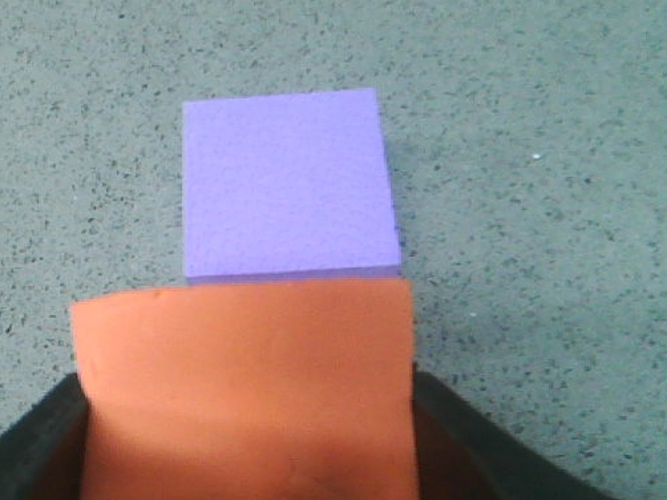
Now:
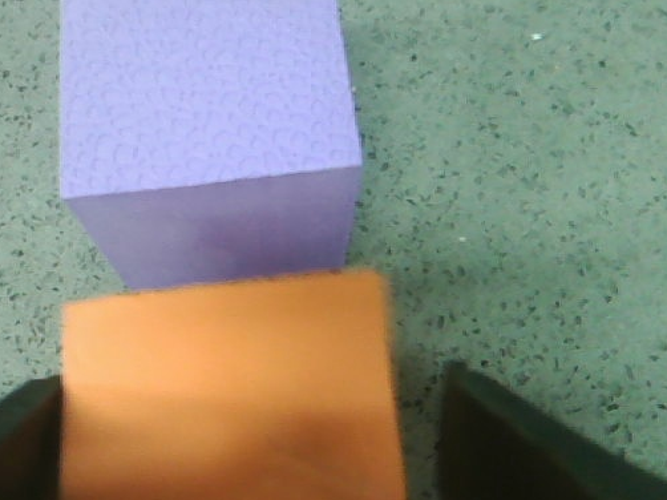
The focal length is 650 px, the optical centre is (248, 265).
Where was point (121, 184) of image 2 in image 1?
[230, 266]
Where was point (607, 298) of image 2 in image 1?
[587, 368]
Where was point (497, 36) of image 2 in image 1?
[505, 154]
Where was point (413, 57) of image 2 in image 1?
[437, 167]
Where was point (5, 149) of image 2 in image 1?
[113, 223]
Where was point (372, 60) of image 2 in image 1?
[404, 167]
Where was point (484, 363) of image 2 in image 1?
[488, 414]
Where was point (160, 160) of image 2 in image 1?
[257, 250]
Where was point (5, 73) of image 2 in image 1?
[113, 163]
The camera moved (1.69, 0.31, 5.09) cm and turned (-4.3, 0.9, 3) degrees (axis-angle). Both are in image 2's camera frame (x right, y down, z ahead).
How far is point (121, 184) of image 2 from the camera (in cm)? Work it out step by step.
Match in image 1: (230, 266)
Lens distortion: small
Without the rotation = (230, 266) rotated by (4.3, -0.9, -3) degrees = (219, 218)
Disparity in x = 219 − 121 = 98 px
Pixels from centre = 219 − 248 = -29 px
Depth = (focal length × move right − pixels from centre × move ahead) ÷ disparity = (650 × 1.69 − (-29) × 5.09) ÷ 98 = (1098.5 − (-147.61)) ÷ 98 = 1246.11 ÷ 98 = 12.7 cm
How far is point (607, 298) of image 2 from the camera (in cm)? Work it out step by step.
Match in image 1: (587, 368)
Lens distortion: small
Without the rotation = (587, 368) rotated by (4.3, -0.9, -3) degrees = (575, 301)
Disparity in x = 575 − 607 = -32 px
Pixels from centre = 575 − 248 = 327 px
Depth = (focal length × move right − pixels from centre × move ahead) ÷ disparity = (650 × 1.69 − 327 × 5.09) ÷ (-32) = (1098.5 − 1664.43) ÷ (-32) = -565.93 ÷ (-32) = 17.7 cm
